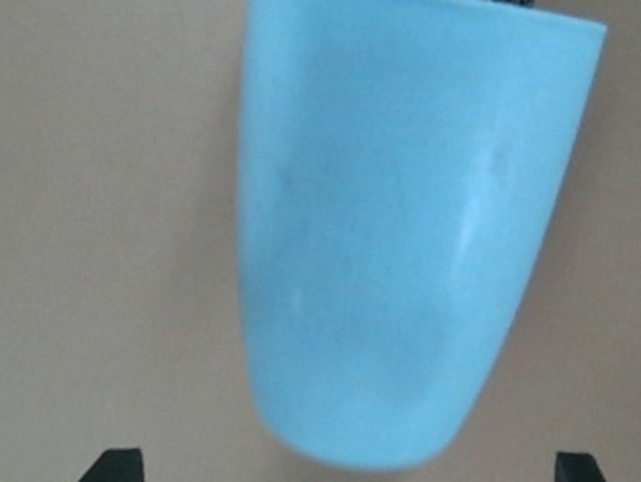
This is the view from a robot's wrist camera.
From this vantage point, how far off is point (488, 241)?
16.3 centimeters
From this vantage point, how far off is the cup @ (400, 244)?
16.0 centimeters
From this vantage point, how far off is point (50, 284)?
47.0 centimeters
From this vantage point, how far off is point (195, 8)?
47.2 centimeters
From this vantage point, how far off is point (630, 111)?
49.4 centimeters
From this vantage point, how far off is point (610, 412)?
49.9 centimeters
